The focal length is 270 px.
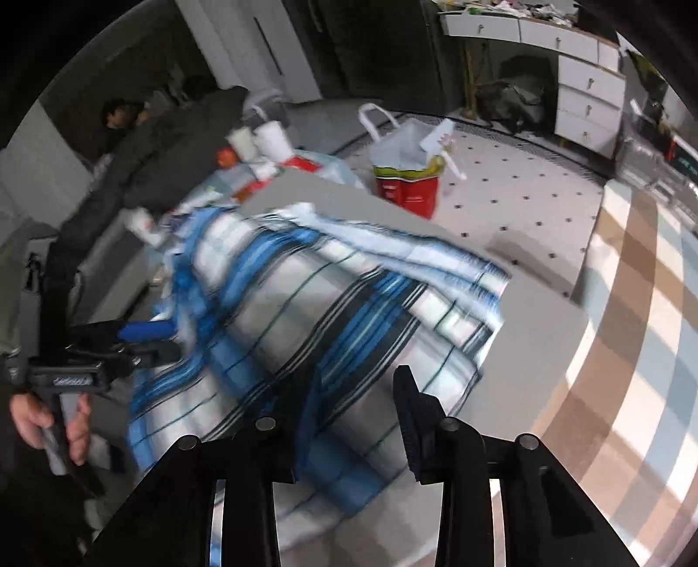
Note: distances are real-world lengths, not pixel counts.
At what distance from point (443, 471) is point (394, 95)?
6.102ft

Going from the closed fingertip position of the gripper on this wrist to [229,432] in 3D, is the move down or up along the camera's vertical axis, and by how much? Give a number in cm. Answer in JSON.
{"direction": "down", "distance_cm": 3.6}

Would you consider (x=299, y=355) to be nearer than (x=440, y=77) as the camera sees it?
Yes

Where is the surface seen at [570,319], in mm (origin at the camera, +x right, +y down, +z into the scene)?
(159, 14, 153)

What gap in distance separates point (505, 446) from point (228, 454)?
0.270 ft

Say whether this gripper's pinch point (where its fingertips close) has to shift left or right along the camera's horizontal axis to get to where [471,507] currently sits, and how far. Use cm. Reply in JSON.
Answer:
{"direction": "right", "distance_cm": 2.5}

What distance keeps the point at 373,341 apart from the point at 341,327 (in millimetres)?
17

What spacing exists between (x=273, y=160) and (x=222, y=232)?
530mm

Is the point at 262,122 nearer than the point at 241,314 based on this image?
No

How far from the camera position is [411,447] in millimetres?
77

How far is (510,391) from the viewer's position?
0.15 metres

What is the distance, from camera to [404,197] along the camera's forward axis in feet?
2.37

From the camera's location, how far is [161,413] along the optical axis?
0.423 ft

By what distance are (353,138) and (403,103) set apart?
18.20 inches

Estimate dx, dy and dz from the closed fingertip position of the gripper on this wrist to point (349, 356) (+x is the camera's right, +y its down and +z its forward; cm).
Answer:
(-0.4, -0.9, 0.0)

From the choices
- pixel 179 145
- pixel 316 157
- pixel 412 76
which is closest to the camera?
pixel 316 157

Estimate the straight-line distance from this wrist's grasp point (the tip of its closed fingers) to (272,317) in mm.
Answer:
57

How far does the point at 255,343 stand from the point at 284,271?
0.148 feet

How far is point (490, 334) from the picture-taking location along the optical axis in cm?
14.0

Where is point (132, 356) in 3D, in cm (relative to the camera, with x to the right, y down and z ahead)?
(-14.6, 3.6, 12.8)

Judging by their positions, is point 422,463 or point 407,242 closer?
point 422,463

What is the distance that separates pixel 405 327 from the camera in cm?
13.5

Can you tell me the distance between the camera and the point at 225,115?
0.82 m

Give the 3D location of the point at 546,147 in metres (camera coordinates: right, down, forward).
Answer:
(0.934, -0.751, 0.915)

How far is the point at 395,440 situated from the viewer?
0.375 ft

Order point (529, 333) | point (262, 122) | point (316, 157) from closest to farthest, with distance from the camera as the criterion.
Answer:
point (529, 333) < point (316, 157) < point (262, 122)

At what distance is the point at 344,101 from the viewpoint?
5.607ft
